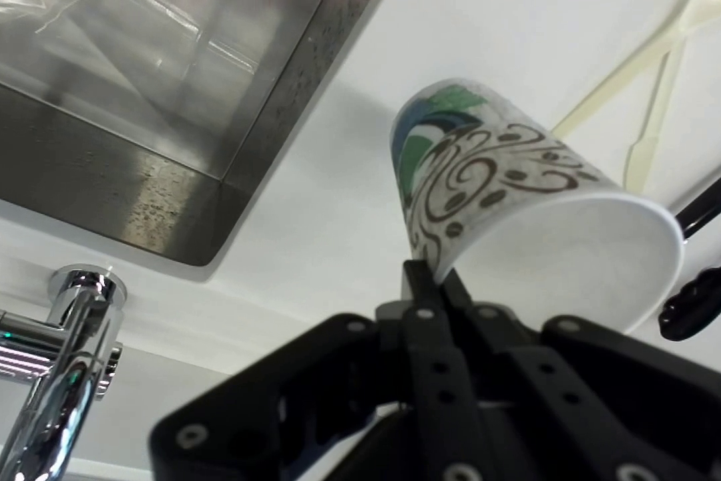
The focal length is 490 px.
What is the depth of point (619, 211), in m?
0.15
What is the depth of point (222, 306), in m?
0.41
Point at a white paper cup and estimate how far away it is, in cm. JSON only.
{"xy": [507, 208], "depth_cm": 14.0}
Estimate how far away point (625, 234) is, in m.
0.16
